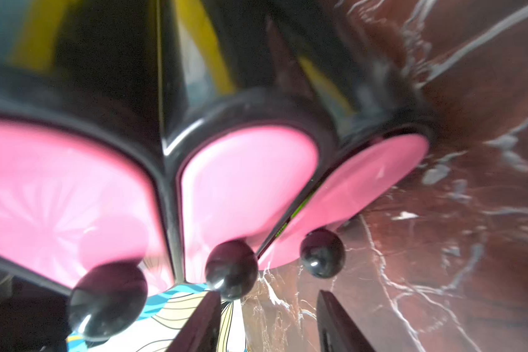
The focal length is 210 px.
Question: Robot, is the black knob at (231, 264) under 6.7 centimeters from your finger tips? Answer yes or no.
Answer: Yes

